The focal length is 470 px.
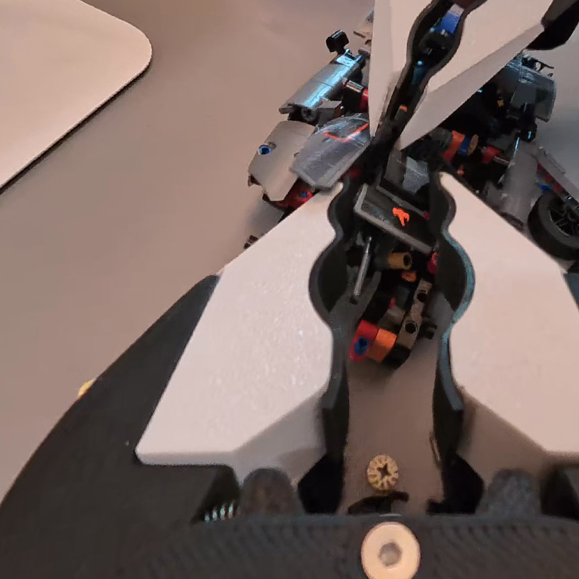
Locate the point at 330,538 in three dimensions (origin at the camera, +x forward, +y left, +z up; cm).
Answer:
(5.5, -0.5, -2.6)

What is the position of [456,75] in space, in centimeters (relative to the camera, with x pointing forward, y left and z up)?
(13.9, -5.4, 7.1)

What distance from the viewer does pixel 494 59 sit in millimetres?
136

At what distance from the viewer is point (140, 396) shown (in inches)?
3.13

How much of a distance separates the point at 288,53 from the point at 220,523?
301mm

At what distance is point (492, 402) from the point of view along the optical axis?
6.7 centimetres

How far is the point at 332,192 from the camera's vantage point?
0.398ft

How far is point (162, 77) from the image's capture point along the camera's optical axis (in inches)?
11.10

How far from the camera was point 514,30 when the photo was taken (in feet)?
0.43

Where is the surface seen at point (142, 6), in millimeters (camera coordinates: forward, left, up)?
(307, 91, 184)

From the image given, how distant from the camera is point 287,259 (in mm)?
100

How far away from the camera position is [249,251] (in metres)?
0.10

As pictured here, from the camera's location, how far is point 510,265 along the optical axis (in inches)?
3.50
